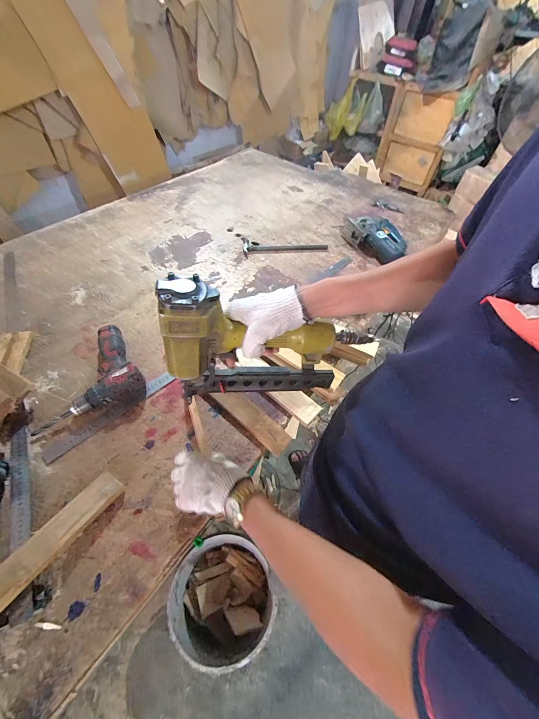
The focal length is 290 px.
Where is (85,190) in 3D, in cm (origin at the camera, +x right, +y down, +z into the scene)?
(-97.1, -88.8, 151.9)

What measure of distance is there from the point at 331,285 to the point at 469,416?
0.795ft

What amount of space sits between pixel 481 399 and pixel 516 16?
2749 mm

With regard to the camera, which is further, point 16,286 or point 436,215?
point 436,215

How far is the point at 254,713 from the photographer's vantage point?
2.721ft

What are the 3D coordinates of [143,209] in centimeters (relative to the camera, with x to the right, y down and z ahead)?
(-47.9, -56.9, 109.6)

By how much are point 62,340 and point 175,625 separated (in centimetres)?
79.4

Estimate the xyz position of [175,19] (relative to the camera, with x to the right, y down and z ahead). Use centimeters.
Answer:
(-45.5, -164.9, 140.0)

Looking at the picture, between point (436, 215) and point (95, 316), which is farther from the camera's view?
point (436, 215)

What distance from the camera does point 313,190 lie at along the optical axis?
3.954ft

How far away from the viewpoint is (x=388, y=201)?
3.850 ft

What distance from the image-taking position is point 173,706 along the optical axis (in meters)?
0.82

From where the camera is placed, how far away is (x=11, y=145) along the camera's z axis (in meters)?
1.23

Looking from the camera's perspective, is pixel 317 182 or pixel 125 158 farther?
pixel 125 158

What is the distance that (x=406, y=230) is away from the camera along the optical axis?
1.08 meters

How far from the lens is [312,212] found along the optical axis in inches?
43.50

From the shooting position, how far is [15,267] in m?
0.87

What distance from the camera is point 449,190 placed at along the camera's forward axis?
7.264 ft

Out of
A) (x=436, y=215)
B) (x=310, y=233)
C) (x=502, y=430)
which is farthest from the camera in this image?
(x=436, y=215)

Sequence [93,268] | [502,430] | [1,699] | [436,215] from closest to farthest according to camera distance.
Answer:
[502,430]
[1,699]
[93,268]
[436,215]

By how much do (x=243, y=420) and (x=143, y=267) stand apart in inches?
23.80

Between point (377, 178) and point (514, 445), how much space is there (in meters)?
2.35

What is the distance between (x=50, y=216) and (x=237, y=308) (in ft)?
5.45
